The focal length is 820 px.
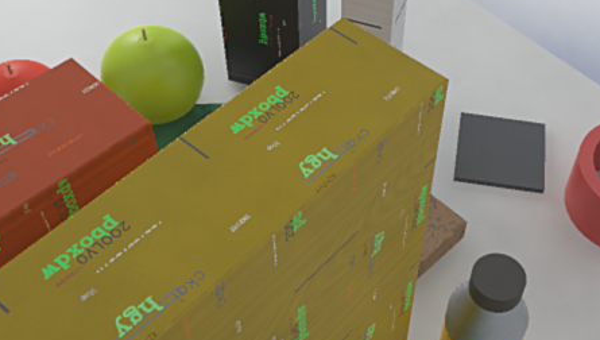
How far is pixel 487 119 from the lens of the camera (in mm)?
673

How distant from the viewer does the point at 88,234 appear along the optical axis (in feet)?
0.898

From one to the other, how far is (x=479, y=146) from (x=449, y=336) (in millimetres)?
228

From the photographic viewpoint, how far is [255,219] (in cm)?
27.6

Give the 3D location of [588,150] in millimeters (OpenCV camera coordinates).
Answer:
(215, -15, 593)

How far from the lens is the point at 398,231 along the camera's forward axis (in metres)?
0.367

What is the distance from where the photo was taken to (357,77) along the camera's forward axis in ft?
1.041

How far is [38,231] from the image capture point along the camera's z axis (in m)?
0.349

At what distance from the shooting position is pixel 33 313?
0.256 meters

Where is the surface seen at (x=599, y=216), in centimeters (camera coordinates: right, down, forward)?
(21.7, 3.4, 57.7)

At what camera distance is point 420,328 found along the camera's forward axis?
0.558m

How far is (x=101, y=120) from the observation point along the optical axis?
1.186ft

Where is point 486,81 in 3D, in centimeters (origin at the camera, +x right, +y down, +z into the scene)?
(16.3, -7.8, 70.9)
